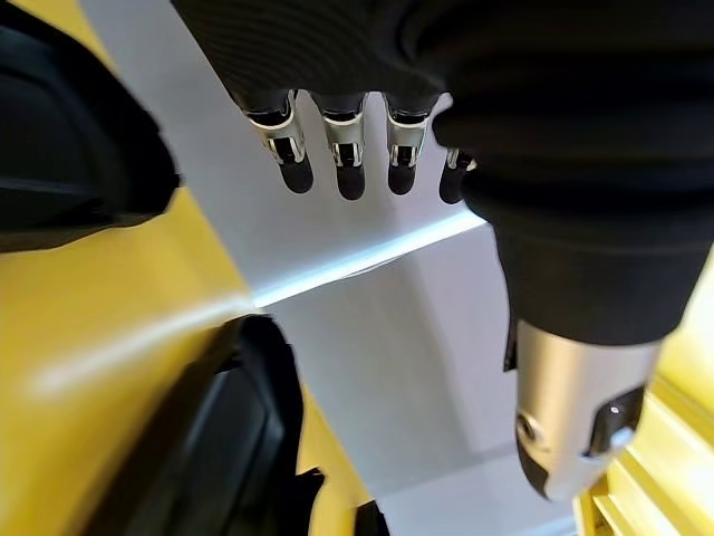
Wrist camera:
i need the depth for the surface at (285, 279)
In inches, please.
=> Approximately 33.6 in
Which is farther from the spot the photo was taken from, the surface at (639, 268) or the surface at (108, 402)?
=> The surface at (108, 402)
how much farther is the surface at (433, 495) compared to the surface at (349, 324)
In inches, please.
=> Approximately 10.0 in
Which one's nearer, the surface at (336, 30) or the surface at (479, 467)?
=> The surface at (336, 30)
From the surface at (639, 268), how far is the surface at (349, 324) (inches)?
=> Approximately 33.7 in
